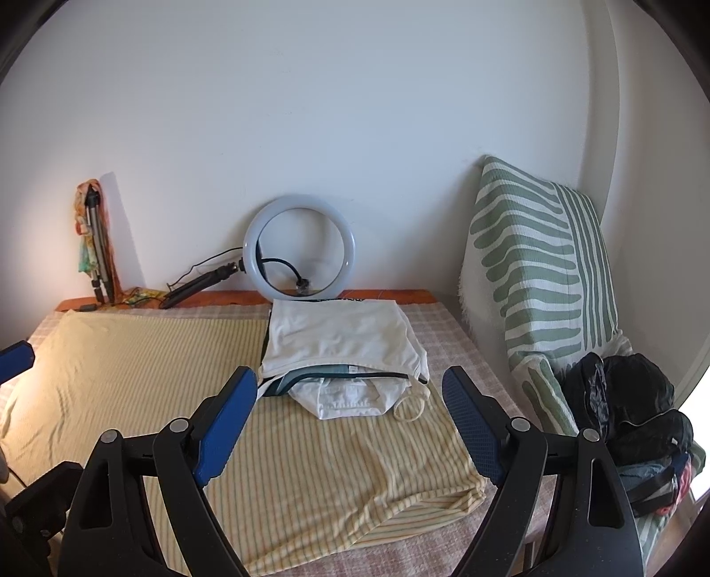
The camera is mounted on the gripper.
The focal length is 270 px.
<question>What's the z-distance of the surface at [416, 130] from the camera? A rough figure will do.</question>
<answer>518 millimetres</answer>
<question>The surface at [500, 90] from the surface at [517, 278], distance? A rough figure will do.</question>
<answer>490 millimetres</answer>
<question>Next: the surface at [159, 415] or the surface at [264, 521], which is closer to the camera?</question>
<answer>The surface at [264, 521]</answer>
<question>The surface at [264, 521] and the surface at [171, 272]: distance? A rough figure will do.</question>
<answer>589 millimetres</answer>
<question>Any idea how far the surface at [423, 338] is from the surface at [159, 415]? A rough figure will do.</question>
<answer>518 millimetres</answer>
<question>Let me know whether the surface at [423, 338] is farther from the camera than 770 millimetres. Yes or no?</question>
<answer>No</answer>
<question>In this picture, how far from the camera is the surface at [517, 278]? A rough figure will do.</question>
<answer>517 millimetres</answer>
